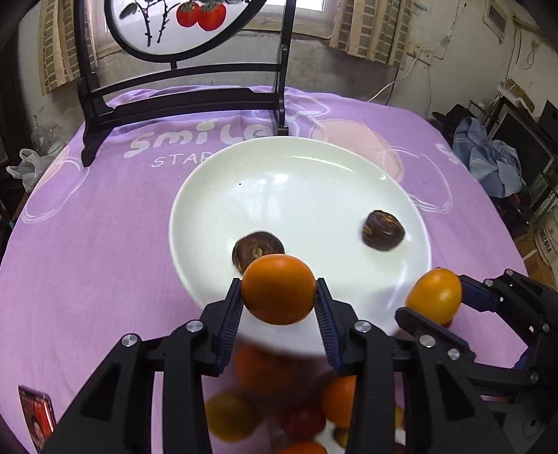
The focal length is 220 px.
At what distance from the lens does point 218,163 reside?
23.3 cm

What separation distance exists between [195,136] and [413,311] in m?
0.339

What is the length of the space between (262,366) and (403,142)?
423mm

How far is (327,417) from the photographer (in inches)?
4.10

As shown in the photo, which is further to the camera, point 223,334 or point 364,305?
point 364,305

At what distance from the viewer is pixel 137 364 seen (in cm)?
5.3

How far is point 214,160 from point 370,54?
77.1 cm

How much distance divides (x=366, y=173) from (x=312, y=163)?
0.070 metres

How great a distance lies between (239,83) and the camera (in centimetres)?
80.9

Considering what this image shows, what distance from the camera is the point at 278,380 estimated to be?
115mm

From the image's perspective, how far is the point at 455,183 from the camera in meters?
0.310

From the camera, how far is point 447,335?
0.263 feet

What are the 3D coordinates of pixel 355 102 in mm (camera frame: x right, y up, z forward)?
(174, 284, 425)

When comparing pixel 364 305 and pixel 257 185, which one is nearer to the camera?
pixel 364 305

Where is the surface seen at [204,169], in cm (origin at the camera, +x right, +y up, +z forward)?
(-7.9, 6.1, 22.0)

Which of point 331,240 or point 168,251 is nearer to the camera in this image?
point 168,251

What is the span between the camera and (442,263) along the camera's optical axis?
8.54 inches

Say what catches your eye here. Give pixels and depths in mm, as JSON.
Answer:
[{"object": "purple cloth", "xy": [100, 245], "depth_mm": 181}, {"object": "orange fruit", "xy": [279, 288], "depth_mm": 98}, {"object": "white plate", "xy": [299, 166], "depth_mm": 269}]
